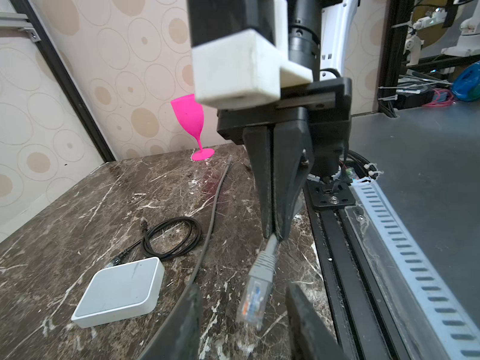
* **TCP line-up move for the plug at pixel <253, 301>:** Right: 0.6cm; down: 1.0cm.
